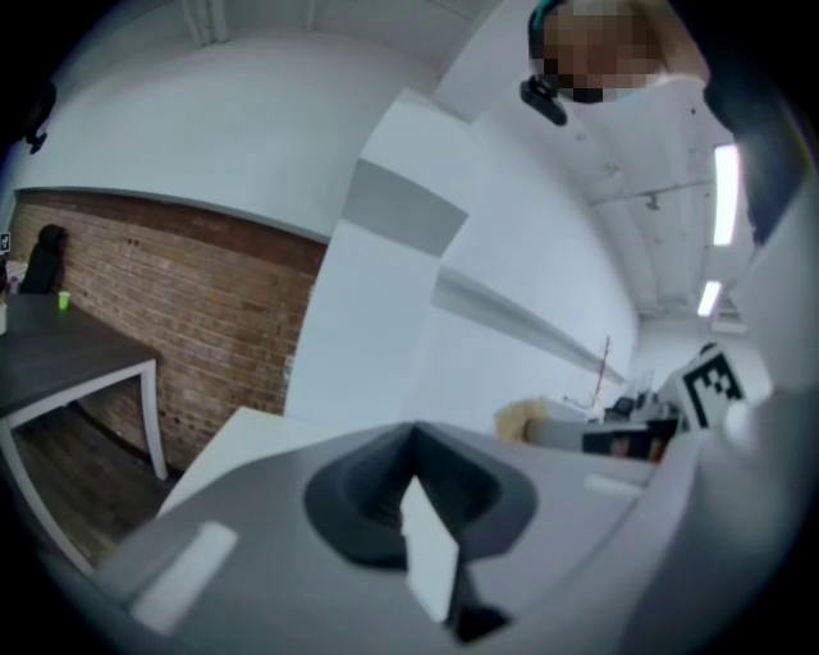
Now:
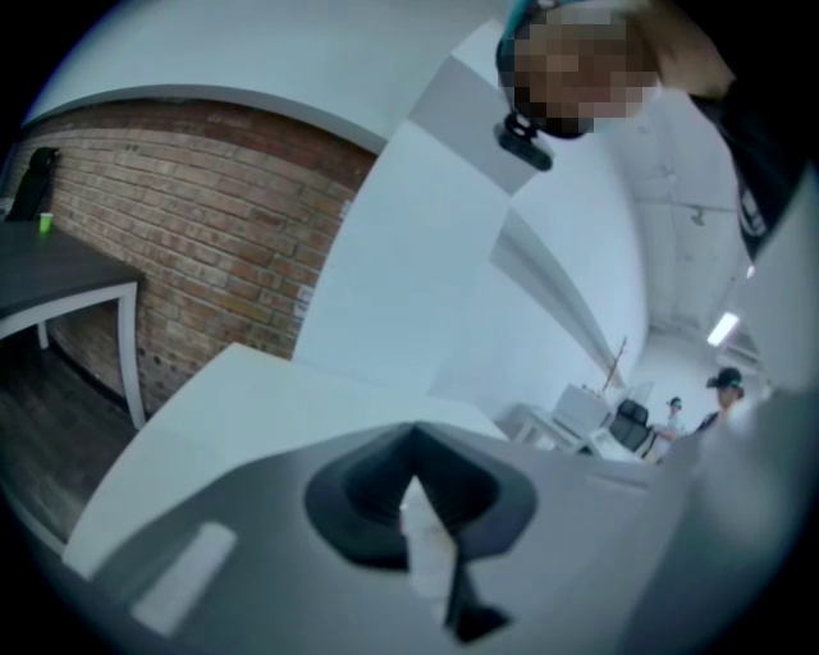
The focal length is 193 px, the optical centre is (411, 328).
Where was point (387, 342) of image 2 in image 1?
[352, 394]
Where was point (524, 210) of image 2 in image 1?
[456, 264]
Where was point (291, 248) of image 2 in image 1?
[275, 329]
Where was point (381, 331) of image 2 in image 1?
[347, 387]
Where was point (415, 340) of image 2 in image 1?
[375, 390]
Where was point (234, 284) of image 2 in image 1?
[235, 359]
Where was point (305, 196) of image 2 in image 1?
[279, 286]
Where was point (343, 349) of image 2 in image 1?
[320, 404]
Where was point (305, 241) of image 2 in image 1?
[284, 321]
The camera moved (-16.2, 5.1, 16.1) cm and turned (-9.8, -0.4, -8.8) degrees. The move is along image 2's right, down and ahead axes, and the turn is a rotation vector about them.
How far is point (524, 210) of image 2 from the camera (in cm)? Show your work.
In image 1: (456, 264)
Lens distortion: too large to triangulate
Depth ~ 59.0 cm
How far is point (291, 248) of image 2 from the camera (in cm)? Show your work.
In image 1: (275, 329)
Lens distortion: too large to triangulate
Depth ~ 53.2 cm
